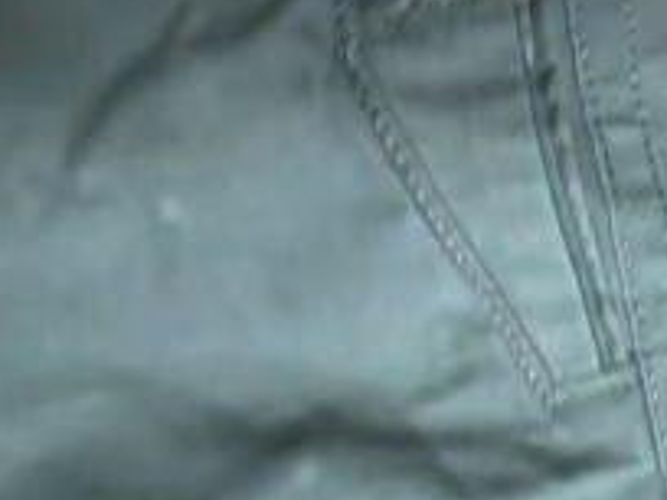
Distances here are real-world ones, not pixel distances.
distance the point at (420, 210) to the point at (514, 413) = 0.04 m
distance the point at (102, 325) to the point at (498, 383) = 0.07 m
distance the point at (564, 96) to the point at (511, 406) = 0.06 m
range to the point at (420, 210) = 0.20 m
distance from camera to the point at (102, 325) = 0.20 m
